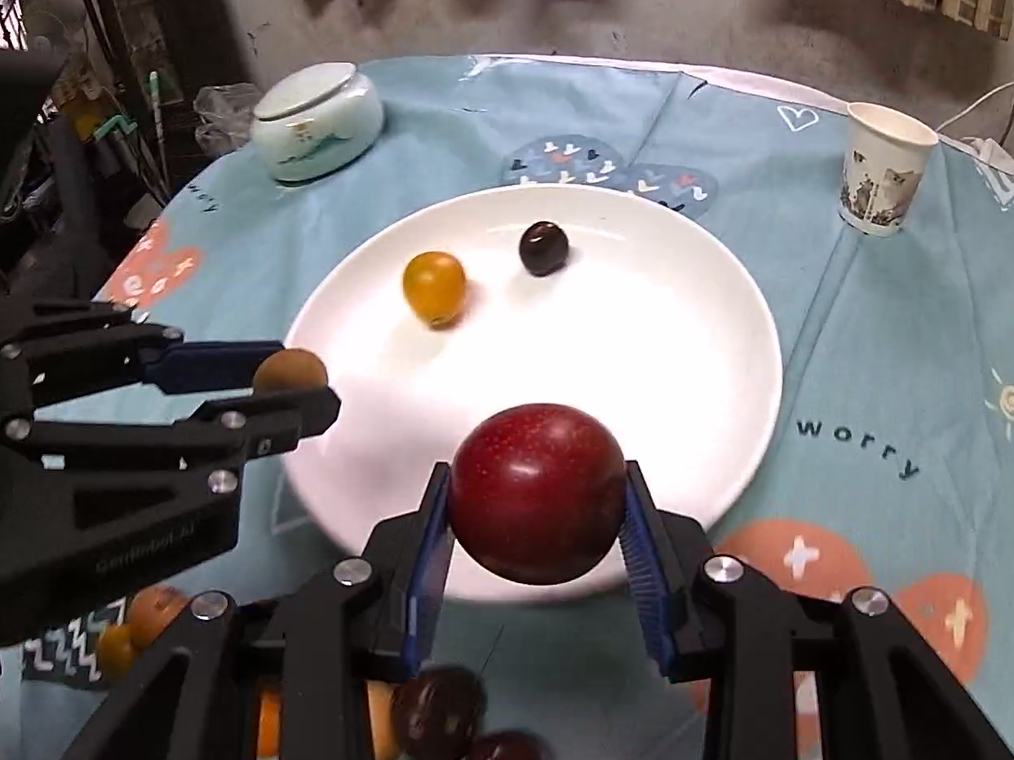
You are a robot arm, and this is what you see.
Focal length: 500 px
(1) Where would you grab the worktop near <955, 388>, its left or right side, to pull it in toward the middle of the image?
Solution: left
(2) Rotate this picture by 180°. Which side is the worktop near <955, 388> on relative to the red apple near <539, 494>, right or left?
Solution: left
